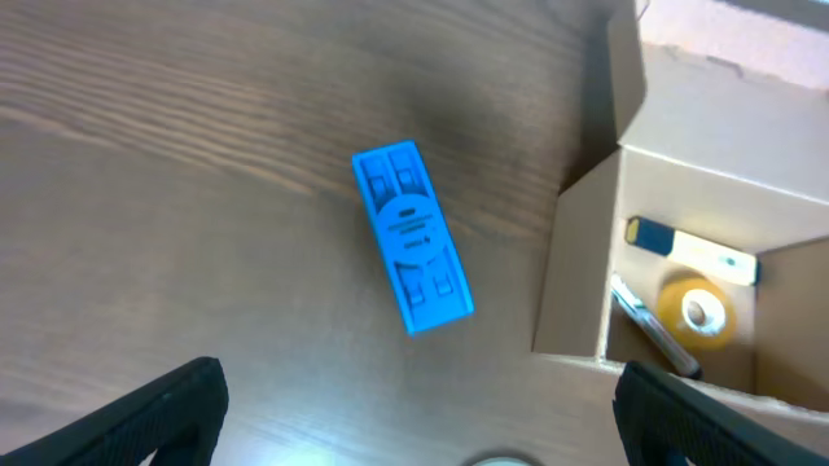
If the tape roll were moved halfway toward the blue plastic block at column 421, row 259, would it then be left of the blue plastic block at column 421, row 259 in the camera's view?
No.
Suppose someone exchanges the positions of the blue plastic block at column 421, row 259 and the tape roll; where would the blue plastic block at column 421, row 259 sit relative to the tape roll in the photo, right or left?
Right.
